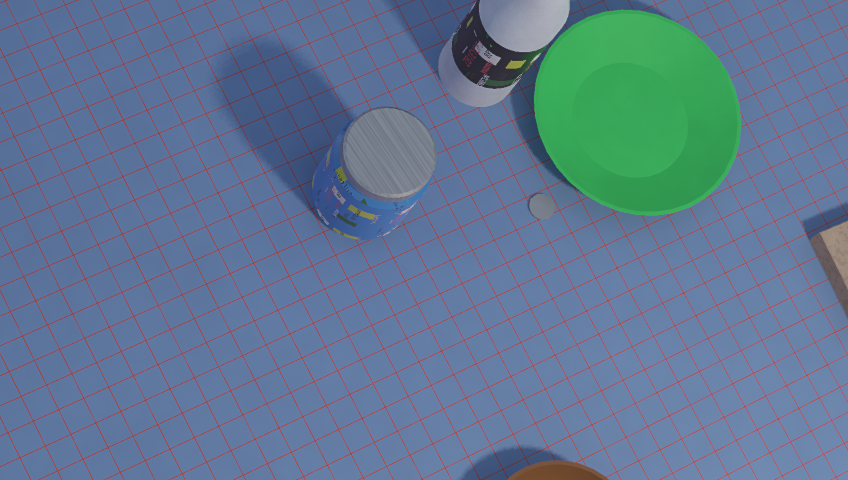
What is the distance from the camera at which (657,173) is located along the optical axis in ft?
6.05

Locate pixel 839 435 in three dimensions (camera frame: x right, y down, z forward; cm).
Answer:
(31.1, 14.6, 182.4)

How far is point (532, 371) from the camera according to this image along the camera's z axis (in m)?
1.78

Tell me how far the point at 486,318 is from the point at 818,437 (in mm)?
268

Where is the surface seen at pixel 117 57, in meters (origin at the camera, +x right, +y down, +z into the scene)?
(-0.223, -0.133, 1.768)

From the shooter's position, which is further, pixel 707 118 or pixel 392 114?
pixel 707 118

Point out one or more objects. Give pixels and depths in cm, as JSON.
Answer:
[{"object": "plate", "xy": [637, 112], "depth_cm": 185.5}, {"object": "jar", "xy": [374, 173], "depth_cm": 168.3}]

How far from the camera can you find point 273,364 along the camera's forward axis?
173.0 cm

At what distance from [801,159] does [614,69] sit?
16.3 cm

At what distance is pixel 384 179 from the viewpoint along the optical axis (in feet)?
5.52

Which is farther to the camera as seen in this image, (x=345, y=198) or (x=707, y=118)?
(x=707, y=118)

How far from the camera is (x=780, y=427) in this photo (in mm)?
1814

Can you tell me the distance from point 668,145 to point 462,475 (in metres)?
0.31

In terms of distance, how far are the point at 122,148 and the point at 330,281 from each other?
0.582 ft

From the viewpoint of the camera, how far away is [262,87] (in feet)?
5.87

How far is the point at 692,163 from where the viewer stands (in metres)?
1.85

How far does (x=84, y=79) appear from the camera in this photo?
5.765 ft

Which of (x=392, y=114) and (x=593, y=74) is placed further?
(x=593, y=74)
